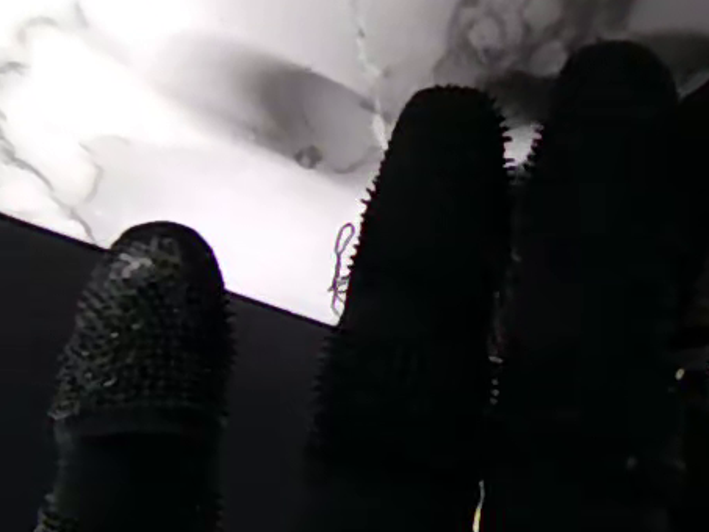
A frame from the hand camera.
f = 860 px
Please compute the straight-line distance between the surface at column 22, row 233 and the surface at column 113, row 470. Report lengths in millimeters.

104 millimeters

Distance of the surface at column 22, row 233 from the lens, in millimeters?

193 millimeters

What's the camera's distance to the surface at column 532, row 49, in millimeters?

119 millimeters

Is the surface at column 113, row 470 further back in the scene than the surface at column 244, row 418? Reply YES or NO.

NO

